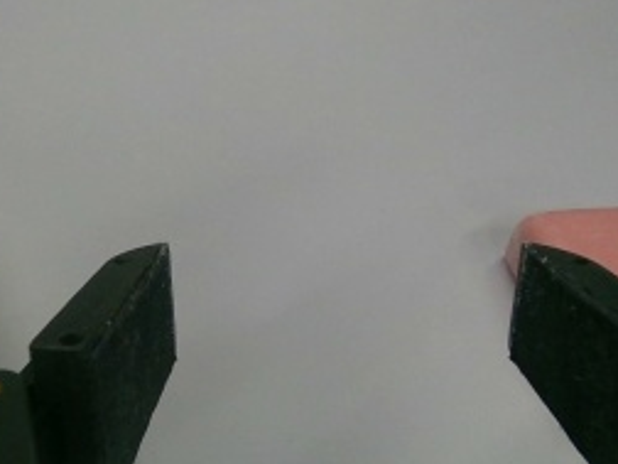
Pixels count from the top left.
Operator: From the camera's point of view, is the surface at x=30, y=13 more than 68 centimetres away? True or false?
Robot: false
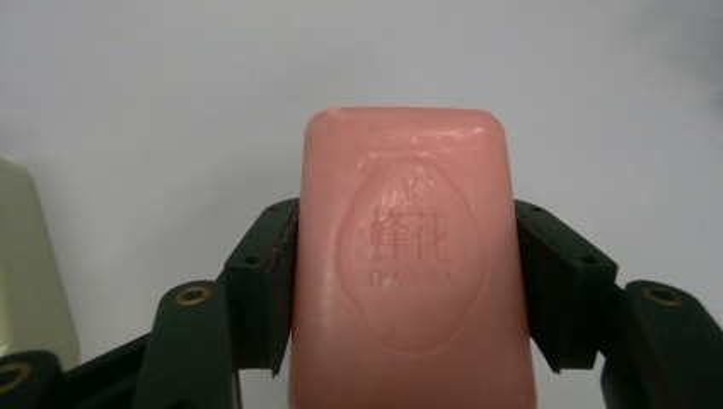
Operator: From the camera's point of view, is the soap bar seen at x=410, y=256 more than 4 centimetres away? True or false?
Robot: true
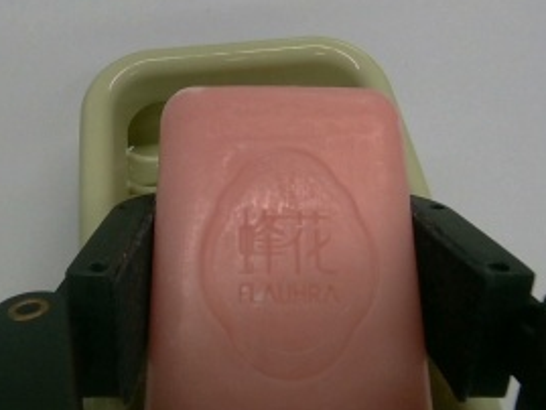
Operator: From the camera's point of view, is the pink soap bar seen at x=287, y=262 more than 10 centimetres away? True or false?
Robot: false
